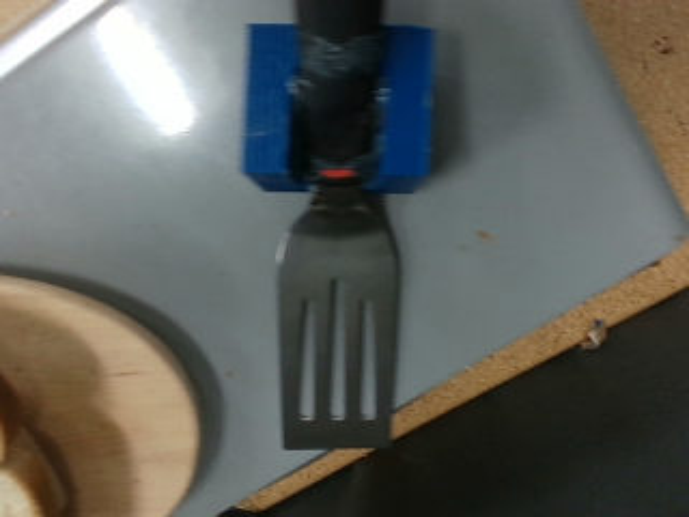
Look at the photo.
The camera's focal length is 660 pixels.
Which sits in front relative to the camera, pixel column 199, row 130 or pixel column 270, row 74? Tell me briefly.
That's pixel column 270, row 74.
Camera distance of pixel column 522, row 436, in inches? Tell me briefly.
About 17.8 inches.
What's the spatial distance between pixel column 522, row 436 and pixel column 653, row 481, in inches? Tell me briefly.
approx 4.0 inches
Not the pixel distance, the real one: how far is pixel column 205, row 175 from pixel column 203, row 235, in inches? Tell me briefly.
0.8 inches or so.
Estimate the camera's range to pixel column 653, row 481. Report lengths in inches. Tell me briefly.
It's roughly 14.3 inches from the lens.
